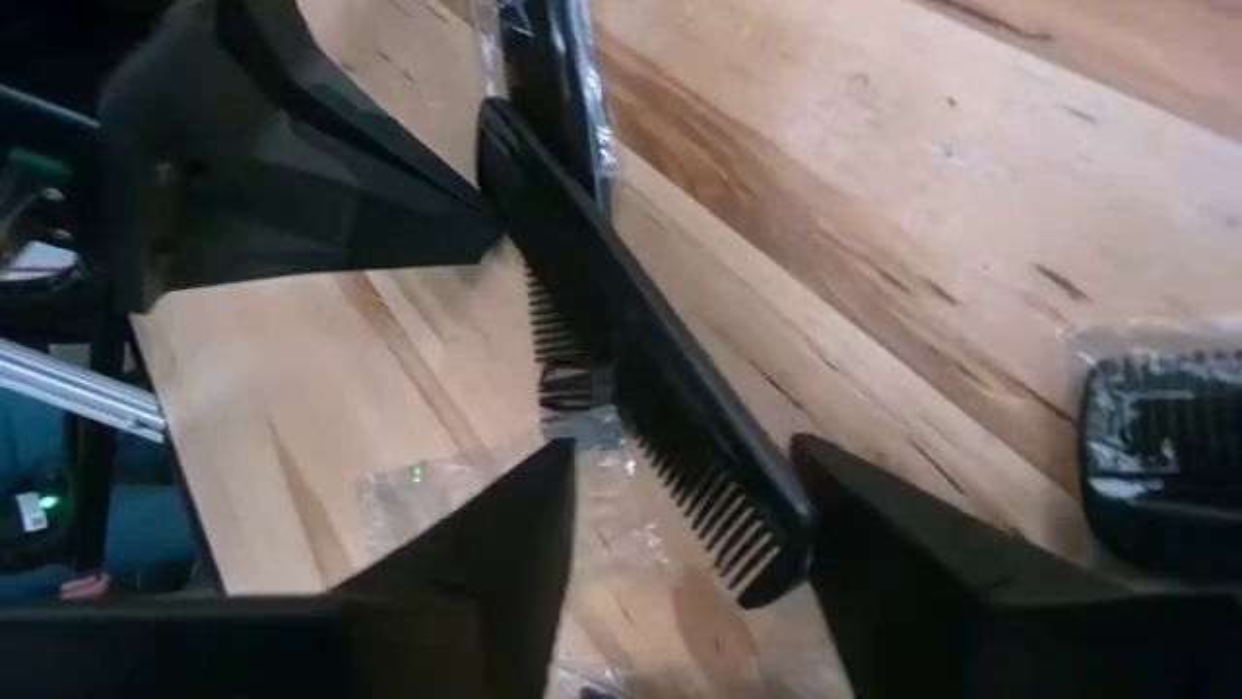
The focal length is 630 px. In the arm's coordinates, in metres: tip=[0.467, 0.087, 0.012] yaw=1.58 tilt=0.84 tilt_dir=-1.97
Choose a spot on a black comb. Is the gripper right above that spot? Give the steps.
Black comb: pixel (719, 459)
Where the gripper would land: (693, 456)
Offset right in the image ≈ 0.008 m
Offset up in the image ≈ 0.002 m
Image right, in the arm's axes = (cos(yaw), sin(yaw)) = (cos(1.58), sin(1.58)) = (-0.009, 1.000)
Image up, in the arm's axes = (-sin(yaw), cos(yaw)) = (-1.000, -0.009)
Move = offset right * image right + offset up * image up = 0.008 * (-0.009, 1.000) + 0.002 * (-1.000, -0.009) = (-0.002, 0.008) m
Goal = tip + move = (0.467, 0.087) + (-0.002, 0.008) = (0.465, 0.095) m
Distance to move = sqrt((-0.002)^2 + 0.008^2) = 0.008 m
Lined up (within 0.02 m)? 0.008 < 0.02, so yes
